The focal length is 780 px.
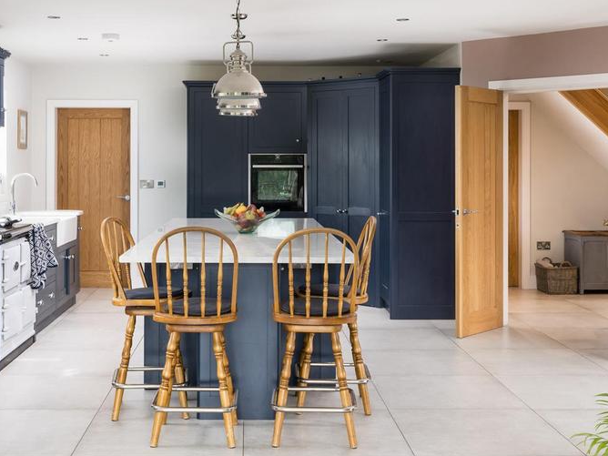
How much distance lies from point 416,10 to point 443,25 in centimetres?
68

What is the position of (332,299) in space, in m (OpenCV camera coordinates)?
(0.14, 0.36, 3.97)

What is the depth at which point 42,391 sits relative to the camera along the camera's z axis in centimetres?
451

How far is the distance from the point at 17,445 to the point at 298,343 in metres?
1.62

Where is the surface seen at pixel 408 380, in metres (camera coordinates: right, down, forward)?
(0.64, 0.94, 4.90)

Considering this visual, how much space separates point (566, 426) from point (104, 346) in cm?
324

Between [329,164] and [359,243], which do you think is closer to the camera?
[359,243]

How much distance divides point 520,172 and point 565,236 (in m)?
0.86

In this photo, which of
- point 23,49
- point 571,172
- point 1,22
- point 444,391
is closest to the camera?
point 444,391

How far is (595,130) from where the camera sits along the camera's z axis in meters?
8.48

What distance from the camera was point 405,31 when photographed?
6.45 m

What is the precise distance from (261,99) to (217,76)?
688 mm

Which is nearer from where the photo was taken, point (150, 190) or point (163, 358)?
point (163, 358)

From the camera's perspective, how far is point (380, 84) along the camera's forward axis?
24.2 ft

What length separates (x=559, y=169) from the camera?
29.5ft

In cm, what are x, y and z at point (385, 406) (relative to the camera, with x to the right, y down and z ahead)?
(44, 97, 433)

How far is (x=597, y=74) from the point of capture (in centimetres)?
632

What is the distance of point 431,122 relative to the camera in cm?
706

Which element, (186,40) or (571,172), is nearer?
(186,40)

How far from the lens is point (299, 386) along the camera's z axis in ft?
13.6

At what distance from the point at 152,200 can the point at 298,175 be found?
5.44 feet

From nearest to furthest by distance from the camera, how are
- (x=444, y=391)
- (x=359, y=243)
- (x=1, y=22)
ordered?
(x=359, y=243) < (x=444, y=391) < (x=1, y=22)

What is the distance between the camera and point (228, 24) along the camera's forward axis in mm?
6069
